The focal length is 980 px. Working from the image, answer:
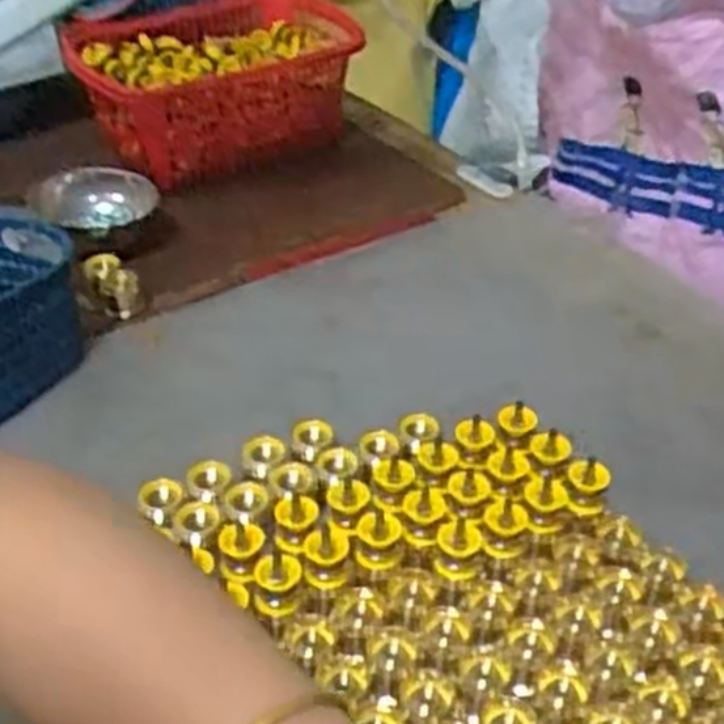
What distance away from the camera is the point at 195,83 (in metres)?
0.89

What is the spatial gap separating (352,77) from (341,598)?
30.72 inches

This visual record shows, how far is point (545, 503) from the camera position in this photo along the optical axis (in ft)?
1.85

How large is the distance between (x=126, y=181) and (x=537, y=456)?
47.3 cm

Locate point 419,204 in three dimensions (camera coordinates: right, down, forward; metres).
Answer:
(0.057, -0.154, 0.965)

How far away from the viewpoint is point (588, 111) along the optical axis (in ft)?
2.97

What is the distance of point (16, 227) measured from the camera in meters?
0.74

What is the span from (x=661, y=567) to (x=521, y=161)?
578 millimetres

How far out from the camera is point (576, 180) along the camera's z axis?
3.179ft

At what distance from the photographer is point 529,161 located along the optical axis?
3.365 ft

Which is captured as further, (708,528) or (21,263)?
(21,263)

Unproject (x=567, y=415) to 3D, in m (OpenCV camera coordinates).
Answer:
(0.152, 0.040, 0.722)

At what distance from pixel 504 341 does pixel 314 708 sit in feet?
1.61

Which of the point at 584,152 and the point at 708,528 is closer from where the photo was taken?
the point at 708,528

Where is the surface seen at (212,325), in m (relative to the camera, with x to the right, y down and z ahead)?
(-0.120, -0.029, 0.792)

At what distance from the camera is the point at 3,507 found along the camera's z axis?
0.31 meters

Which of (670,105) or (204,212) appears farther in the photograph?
(204,212)

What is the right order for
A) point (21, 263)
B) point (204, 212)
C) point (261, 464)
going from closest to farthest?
1. point (261, 464)
2. point (21, 263)
3. point (204, 212)

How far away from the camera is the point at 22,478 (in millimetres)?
331

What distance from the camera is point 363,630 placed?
52.0 cm

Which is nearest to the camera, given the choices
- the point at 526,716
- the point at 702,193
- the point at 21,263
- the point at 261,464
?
the point at 526,716

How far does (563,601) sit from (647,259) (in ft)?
1.40

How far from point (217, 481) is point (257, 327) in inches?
8.03
